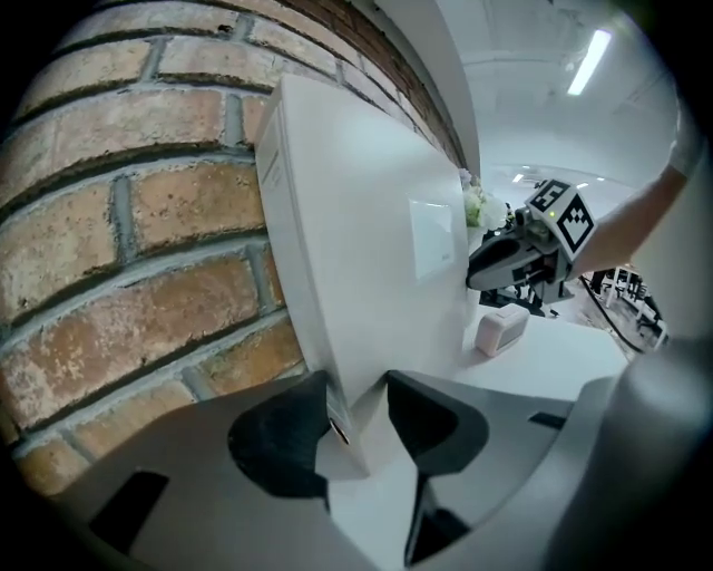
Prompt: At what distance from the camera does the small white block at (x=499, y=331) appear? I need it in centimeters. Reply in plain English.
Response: In this image, the depth of the small white block at (x=499, y=331) is roughly 25.2 cm.

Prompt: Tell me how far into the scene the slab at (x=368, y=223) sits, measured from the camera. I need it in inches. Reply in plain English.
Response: Seen from the camera, the slab at (x=368, y=223) lies at a depth of 3.5 in.

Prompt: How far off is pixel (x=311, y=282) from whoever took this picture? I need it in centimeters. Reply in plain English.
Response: The camera is separated from pixel (x=311, y=282) by 7.4 cm.

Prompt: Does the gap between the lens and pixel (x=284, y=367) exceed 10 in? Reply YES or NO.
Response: NO

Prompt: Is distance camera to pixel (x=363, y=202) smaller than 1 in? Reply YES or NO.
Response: NO

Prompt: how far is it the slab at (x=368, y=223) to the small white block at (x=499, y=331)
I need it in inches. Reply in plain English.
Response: The 3D distance between the slab at (x=368, y=223) and the small white block at (x=499, y=331) comes to 12.9 in.

